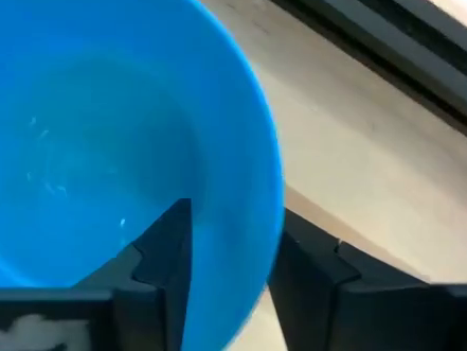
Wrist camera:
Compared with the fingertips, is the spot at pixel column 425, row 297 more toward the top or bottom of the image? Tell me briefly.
The spot at pixel column 425, row 297 is nearer the bottom of the image than the fingertips.

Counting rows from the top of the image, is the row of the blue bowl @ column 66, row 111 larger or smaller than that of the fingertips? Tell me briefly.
The row number is smaller for the blue bowl @ column 66, row 111.

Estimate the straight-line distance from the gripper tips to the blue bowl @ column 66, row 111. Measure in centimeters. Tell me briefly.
Around 6.8 centimetres, I'd say.

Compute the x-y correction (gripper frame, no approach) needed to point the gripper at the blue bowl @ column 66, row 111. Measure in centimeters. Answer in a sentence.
Move 5.7 centimetres to the left and 2.8 centimetres up.

